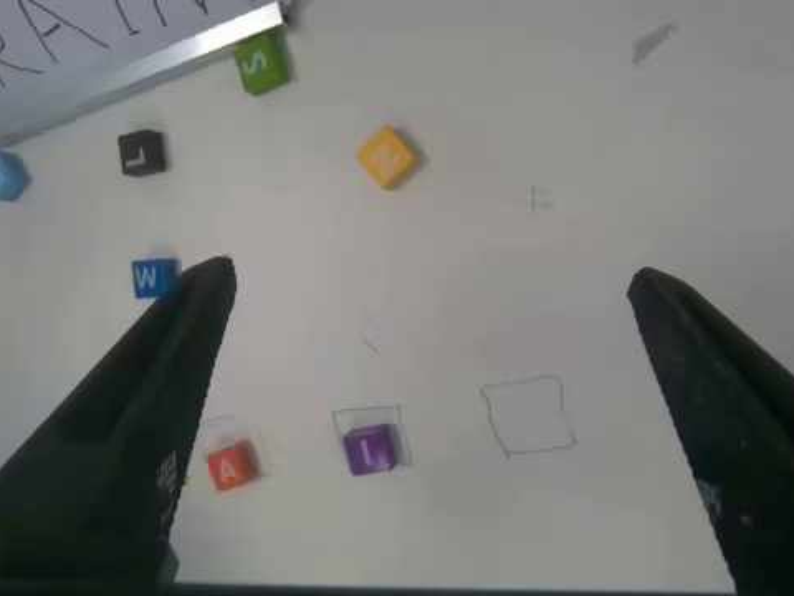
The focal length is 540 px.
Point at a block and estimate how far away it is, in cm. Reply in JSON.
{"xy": [384, 156], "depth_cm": 34.3}
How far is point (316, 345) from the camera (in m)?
0.389
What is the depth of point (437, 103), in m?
0.345
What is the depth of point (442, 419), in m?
0.366
